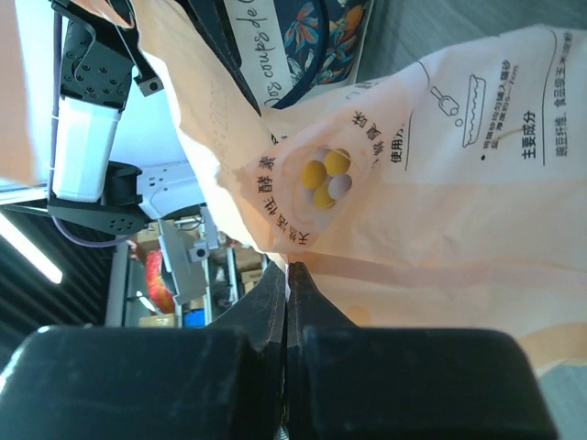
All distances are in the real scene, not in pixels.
Straight-line distance, the spot at pixel <125, 35> to the spot at pixel <110, 192>? Roughly is fine.
Approximately 0.3 m
Give the depth of the spot at pixel <110, 192> relative to the camera. Roughly is fine.
Approximately 0.5 m
Please report the distance between the lens and the spot at pixel <11, 258>. Roughly is fine.
Approximately 2.8 m
What distance separates the spot at pixel <4, 339> from the camera? Roughly is fine.
Approximately 2.6 m
Determine the distance from the spot at pixel <148, 246> to the spot at pixel <11, 258>. Roughly is fine.
Approximately 1.5 m
How far is the spot at pixel <127, 260> from the spot at pixel <4, 339>? Roughly is fine.
Approximately 1.6 m
Estimate how far from the lens the spot at pixel <148, 246> is. Roughly is fine.
Approximately 4.2 m
Say the depth of the spot at pixel <127, 260>. Roughly is fine.
Approximately 4.2 m
